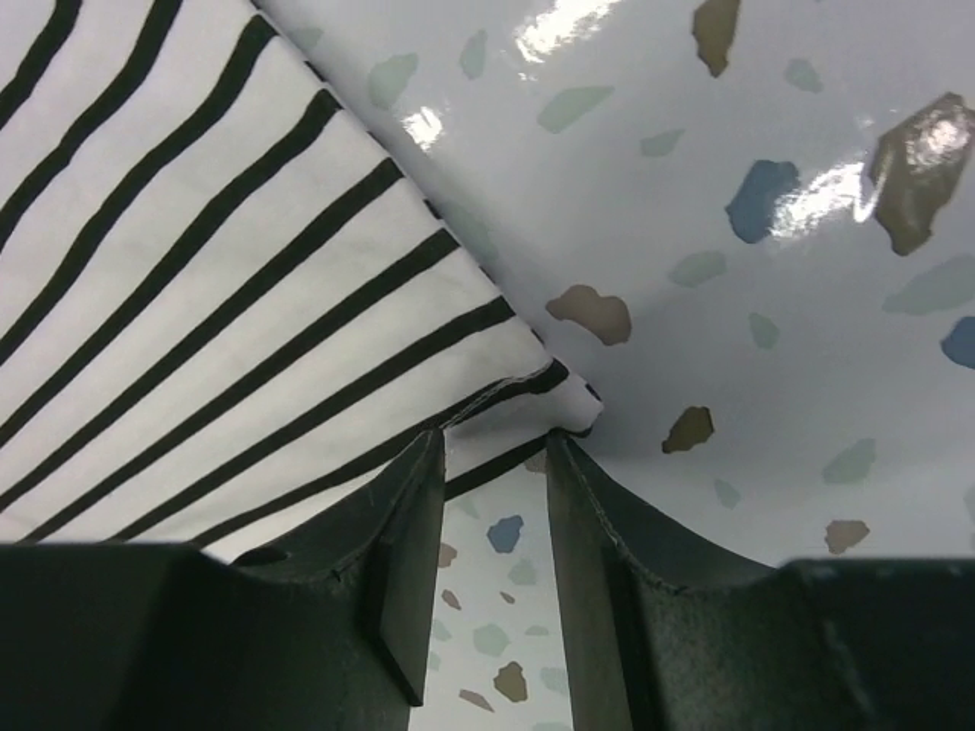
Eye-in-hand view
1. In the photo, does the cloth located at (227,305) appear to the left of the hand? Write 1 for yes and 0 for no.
1
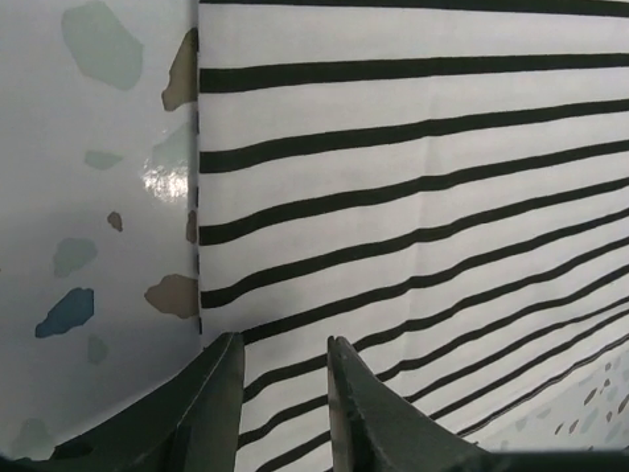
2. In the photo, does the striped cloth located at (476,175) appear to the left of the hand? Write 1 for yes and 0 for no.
0
